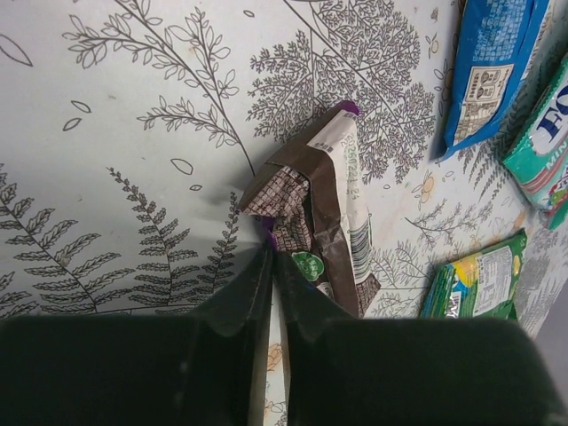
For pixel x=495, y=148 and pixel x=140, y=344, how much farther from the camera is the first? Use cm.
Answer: 21.3
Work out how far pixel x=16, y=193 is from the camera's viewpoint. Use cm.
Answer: 9.2
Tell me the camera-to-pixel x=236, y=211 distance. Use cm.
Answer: 13.5
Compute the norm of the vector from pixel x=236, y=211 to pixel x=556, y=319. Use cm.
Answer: 68.0
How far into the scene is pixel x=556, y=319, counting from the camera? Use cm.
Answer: 57.8
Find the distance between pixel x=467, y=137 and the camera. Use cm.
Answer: 19.6
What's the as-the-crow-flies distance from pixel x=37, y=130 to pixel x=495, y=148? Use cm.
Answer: 27.0
